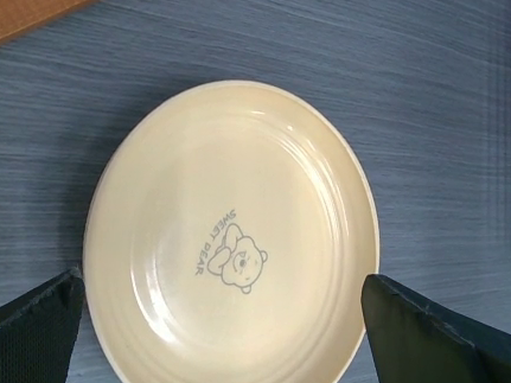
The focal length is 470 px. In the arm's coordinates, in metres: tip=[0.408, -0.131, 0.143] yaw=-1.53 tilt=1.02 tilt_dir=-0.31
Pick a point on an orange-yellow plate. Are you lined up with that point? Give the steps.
Orange-yellow plate: at (230, 256)
Going straight down, the gripper lands at: (125, 267)
Error right in the picture ≈ 0.065 m
Error up in the picture ≈ 0.005 m
Picture right, in the arm's axes = (cos(yaw), sin(yaw)) = (cos(-1.53), sin(-1.53)) = (0.041, -0.999)
Picture up, in the arm's axes = (-sin(yaw), cos(yaw)) = (0.999, 0.041)
Move = error right · picture right + error up · picture up = 0.065 · (0.041, -0.999) + 0.005 · (0.999, 0.041) = (0.008, -0.065) m
New position = tip + move = (0.408, -0.131) + (0.008, -0.065) = (0.416, -0.196) m
Distance to move = √(0.008² + (-0.065)²) = 0.065 m
Lined up (within 0.02 m)? 0.065 ≥ 0.02, so no
